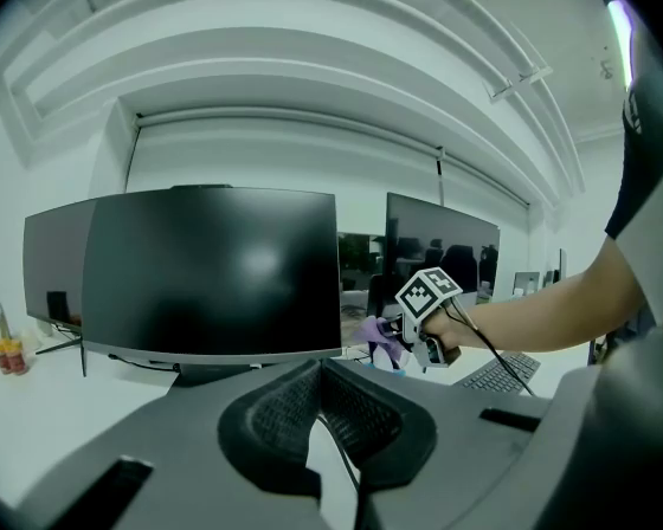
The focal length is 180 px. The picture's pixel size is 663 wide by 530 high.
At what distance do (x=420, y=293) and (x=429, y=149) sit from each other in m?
1.171

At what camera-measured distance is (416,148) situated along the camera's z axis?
965 millimetres

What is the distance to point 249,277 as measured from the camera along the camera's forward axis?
300 millimetres

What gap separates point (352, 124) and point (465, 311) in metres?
0.997

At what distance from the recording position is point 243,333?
28.8cm

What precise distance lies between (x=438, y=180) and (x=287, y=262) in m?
1.214

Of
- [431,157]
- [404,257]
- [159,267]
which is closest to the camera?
[159,267]

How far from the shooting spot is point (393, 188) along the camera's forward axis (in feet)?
3.079

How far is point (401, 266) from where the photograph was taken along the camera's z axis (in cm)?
45.1

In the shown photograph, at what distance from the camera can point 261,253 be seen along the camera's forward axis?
12.19 inches

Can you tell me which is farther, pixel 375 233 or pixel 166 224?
pixel 375 233

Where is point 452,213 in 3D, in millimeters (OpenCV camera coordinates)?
(388, -166, 507)

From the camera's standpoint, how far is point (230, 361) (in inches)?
10.77

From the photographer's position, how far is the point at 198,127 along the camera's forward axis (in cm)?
61.5

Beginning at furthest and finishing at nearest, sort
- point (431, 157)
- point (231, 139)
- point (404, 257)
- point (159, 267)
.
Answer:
1. point (431, 157)
2. point (231, 139)
3. point (404, 257)
4. point (159, 267)

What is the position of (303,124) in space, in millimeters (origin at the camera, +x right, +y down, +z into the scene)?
(-132, -713, 771)

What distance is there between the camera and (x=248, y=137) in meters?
0.697

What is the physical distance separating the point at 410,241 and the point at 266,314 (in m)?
0.386

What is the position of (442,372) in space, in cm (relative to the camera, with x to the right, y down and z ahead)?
(34.4, 32.5, 45.3)

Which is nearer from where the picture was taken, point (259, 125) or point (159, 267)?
point (159, 267)

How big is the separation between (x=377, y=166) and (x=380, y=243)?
0.424 meters

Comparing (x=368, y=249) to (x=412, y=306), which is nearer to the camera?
(x=412, y=306)

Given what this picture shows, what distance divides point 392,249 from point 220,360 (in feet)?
1.463
